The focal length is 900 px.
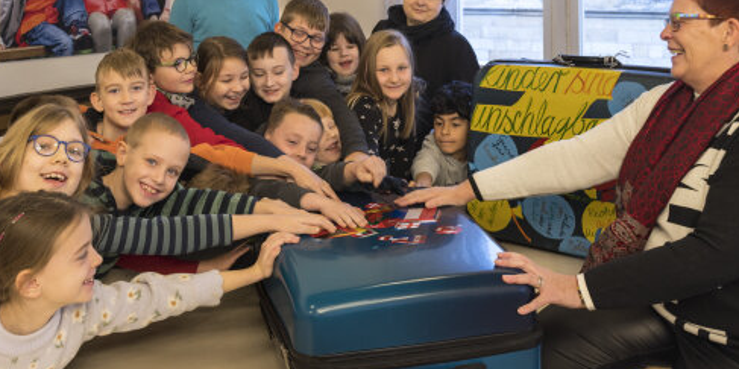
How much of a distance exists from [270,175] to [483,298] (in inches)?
33.9

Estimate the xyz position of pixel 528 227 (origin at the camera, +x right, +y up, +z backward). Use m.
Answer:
(0.39, -0.11, -2.27)

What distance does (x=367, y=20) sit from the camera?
17.5 ft

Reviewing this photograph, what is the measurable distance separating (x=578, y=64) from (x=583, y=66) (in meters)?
0.02

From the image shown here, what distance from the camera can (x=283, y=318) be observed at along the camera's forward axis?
1473mm

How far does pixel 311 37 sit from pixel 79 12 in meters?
1.69

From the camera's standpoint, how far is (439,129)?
265 centimetres

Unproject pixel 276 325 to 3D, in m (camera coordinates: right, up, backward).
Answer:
(-0.16, -0.24, -1.51)

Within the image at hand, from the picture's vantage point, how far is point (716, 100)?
5.83 feet

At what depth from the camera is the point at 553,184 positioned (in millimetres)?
2078

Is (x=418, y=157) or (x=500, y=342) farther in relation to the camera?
(x=418, y=157)

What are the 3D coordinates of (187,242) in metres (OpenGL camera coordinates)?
(-0.35, -0.11, -1.70)

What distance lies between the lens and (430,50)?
139 inches

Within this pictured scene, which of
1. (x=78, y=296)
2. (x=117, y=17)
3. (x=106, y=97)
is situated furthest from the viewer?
(x=117, y=17)

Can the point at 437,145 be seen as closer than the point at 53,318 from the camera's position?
No

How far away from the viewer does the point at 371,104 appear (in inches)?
107

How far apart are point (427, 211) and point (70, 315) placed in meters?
0.73

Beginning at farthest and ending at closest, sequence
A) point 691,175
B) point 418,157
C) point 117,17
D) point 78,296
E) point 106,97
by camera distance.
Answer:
point 117,17 > point 418,157 > point 106,97 > point 691,175 > point 78,296

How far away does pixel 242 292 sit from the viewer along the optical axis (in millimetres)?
1952

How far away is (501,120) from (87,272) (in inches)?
49.5

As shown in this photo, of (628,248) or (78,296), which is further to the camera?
(628,248)

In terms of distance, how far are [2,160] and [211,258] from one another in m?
0.51

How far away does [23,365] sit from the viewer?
4.43ft
